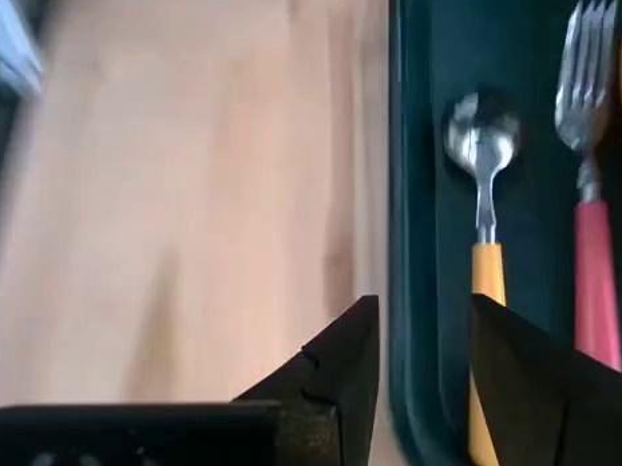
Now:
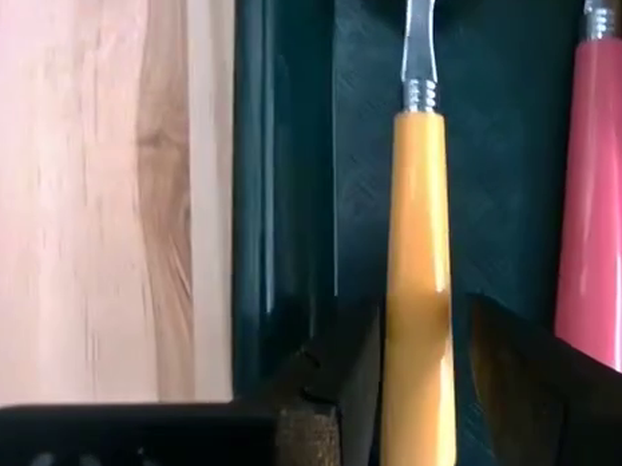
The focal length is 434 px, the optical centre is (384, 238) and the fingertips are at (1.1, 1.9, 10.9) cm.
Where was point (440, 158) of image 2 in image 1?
[500, 273]
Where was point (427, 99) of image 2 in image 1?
[491, 236]
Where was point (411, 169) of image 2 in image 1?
[483, 279]
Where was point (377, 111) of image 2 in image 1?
[462, 248]
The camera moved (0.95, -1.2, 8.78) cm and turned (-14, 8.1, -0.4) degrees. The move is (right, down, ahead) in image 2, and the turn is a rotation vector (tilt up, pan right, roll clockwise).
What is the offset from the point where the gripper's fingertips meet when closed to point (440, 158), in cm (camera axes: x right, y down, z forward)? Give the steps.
Same point in image 1: (500, 273)
Lens distortion: small
Corrected for the turn = (500, 273) rotated by (14, -8.1, 0.4) degrees = (437, 167)
Parallax in y = 167 − 158 = 9 px, too small to triangulate
Depth ≈ 10.9 cm
Right of the camera = (x − centre x) × depth ÷ focal length = (440 − 384) × 10.9 ÷ 434 = 1.4 cm
Down from the camera = (y − centre y) × depth ÷ focal length = (158 − 238) × 10.9 ÷ 434 = -2.0 cm
From the fingertips = (right, down, depth) − fingertips = (1.4, -2.0, 10.9) − (1.1, 1.9, 10.9) = (0.3, -3.9, 0.0) cm
Between the fingers? no
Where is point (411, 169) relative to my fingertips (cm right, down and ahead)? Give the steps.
Same point in image 1: (483, 279)
Lens distortion: small
Corrected for the turn = (483, 279) rotated by (14, -8.1, 0.4) degrees = (420, 173)
Parallax in x = 420 − 411 = 9 px, too small to triangulate
Depth ≈ 10.7 cm
Right of the camera = (x − centre x) × depth ÷ focal length = (411 − 384) × 10.7 ÷ 434 = 0.7 cm
Down from the camera = (y − centre y) × depth ÷ focal length = (169 − 238) × 10.7 ÷ 434 = -1.7 cm
From the fingertips = (right, down, depth) − fingertips = (0.7, -1.7, 10.7) − (1.1, 1.9, 10.9) = (-0.4, -3.6, -0.2) cm
Between the fingers? no
